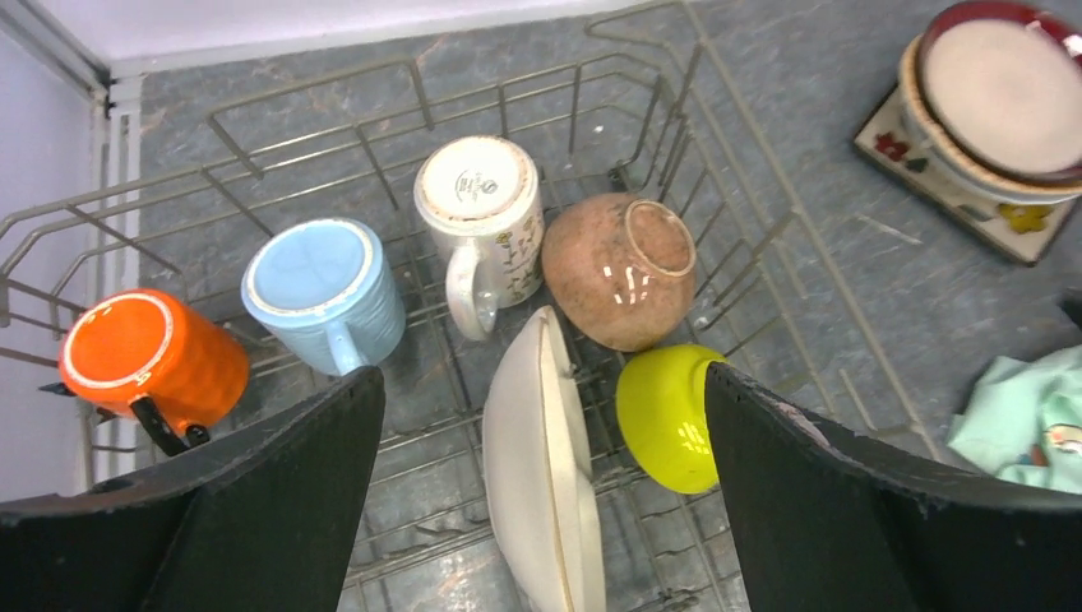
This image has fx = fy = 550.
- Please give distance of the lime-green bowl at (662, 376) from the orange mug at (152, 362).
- approx. 34.1 cm
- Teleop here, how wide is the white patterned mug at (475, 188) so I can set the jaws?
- approx. 7.6 cm
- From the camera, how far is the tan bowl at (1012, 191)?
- approx. 48.2 cm
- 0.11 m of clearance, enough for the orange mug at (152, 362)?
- yes
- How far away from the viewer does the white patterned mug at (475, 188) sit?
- approx. 38.0 cm
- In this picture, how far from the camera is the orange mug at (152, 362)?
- approx. 35.9 cm
